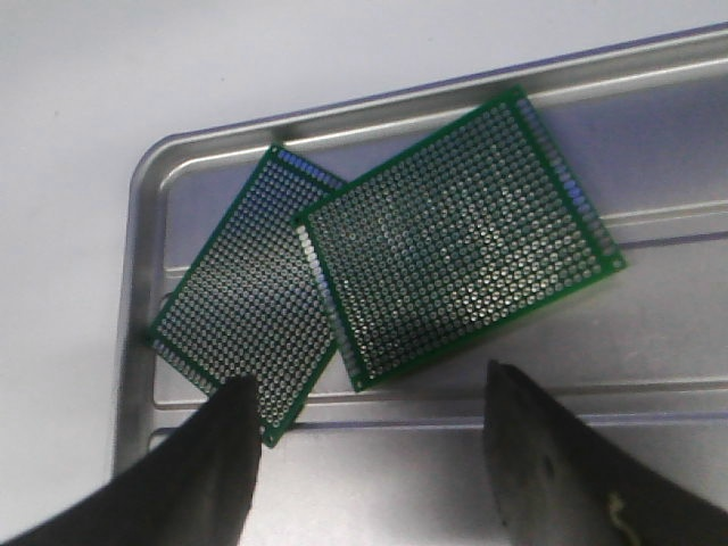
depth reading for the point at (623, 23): 167 mm
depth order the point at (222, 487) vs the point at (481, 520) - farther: The point at (481, 520)
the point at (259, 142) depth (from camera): 192 mm
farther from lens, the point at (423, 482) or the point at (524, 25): The point at (524, 25)
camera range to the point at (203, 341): 182 mm
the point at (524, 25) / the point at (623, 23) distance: 28 mm
